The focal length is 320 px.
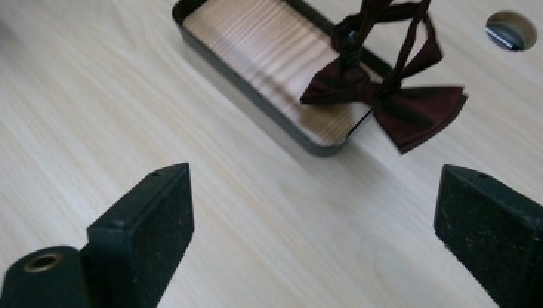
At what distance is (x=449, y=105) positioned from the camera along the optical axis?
0.18m

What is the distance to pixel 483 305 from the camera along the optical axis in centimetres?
23.3

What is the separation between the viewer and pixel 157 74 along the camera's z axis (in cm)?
31.5

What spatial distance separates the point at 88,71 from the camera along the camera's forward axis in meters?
0.32

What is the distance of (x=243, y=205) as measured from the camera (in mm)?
268

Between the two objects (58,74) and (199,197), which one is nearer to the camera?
(199,197)

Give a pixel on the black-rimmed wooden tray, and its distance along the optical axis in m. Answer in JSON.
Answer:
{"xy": [270, 51], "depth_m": 0.308}

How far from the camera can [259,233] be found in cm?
26.0

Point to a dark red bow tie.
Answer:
(386, 95)

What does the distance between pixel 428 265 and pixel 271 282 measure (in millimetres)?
124

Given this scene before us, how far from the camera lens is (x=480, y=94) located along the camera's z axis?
11.42 inches

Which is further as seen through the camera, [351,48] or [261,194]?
[261,194]

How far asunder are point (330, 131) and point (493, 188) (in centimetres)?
20.4

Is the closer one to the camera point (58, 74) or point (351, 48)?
point (351, 48)

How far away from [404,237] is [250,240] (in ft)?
0.41

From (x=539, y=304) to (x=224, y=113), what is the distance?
0.26 m

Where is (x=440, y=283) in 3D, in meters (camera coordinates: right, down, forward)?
(0.130, 0.100, 0.239)

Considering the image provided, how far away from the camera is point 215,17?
323mm

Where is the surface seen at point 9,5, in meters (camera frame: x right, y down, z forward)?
(-0.274, -0.156, 0.353)
